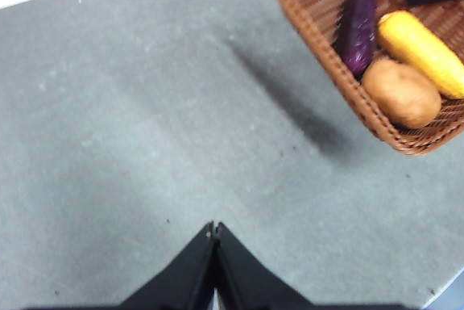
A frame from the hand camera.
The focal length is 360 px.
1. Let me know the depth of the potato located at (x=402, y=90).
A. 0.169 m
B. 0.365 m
B.
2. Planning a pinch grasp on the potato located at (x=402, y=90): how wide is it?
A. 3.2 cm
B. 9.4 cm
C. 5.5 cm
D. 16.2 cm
C.
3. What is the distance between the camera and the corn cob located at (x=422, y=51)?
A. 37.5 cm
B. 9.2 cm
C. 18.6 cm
A.
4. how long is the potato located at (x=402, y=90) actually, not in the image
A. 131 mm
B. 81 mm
B.
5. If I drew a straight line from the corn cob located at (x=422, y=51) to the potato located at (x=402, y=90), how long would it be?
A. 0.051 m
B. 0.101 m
A.
